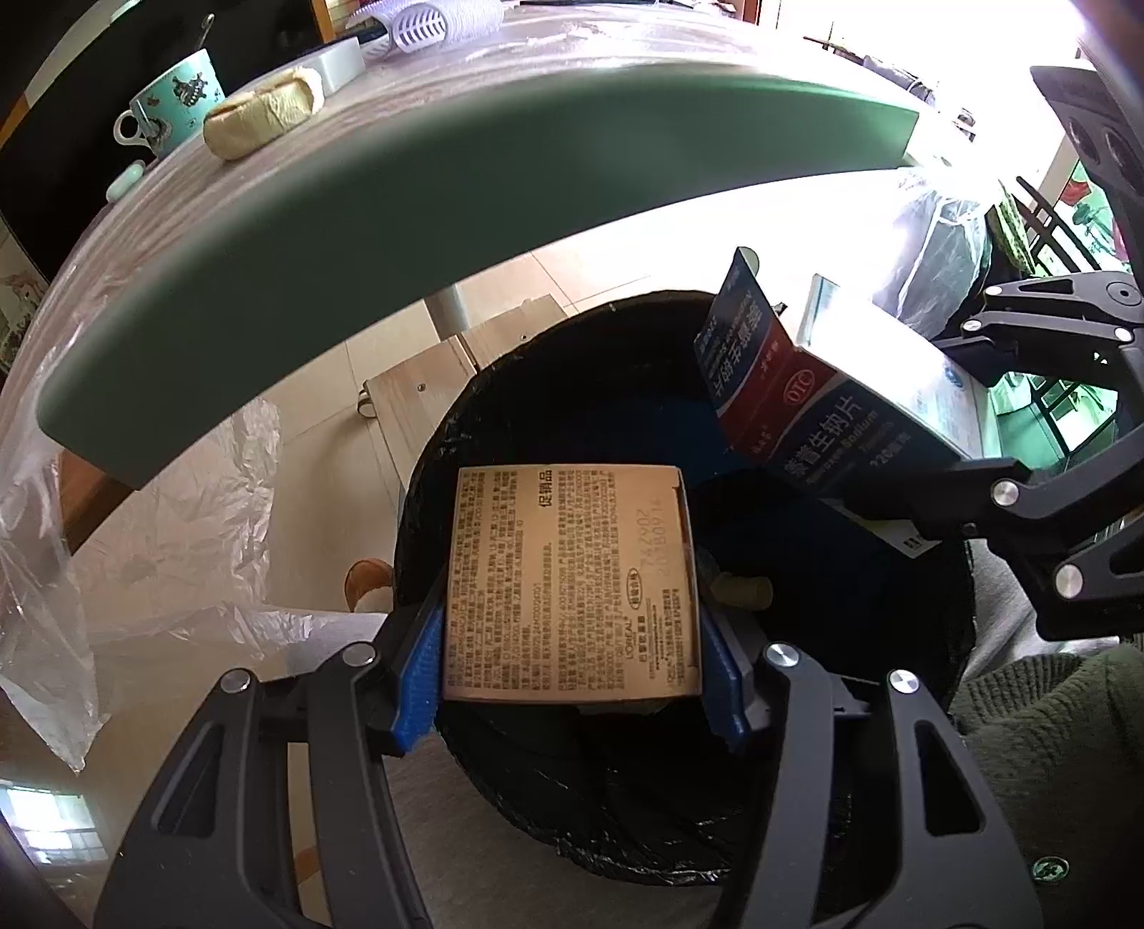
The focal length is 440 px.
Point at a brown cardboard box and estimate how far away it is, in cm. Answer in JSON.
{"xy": [572, 579], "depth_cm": 8.9}
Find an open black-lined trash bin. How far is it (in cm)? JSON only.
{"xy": [500, 771], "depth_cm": 11.9}
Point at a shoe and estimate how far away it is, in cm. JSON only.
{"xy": [368, 579], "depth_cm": 64.3}
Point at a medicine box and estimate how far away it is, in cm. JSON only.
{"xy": [821, 399], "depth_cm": 9.2}
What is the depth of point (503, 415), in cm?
17.1
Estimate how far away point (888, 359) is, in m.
0.088
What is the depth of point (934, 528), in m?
0.079
